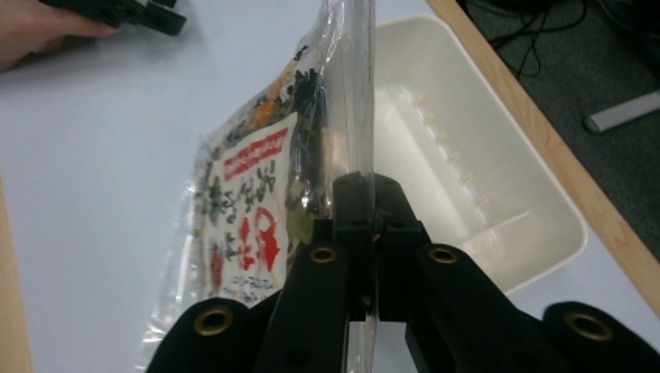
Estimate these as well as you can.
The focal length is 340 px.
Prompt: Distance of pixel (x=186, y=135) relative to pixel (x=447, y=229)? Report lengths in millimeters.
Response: 271

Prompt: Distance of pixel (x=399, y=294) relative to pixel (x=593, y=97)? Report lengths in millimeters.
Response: 1602

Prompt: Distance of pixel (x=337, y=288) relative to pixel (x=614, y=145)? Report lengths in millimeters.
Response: 1540

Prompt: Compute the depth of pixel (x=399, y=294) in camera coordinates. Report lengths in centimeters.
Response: 8.1

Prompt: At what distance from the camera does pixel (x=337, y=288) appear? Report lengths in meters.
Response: 0.063

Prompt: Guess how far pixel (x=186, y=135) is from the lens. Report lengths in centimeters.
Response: 33.1

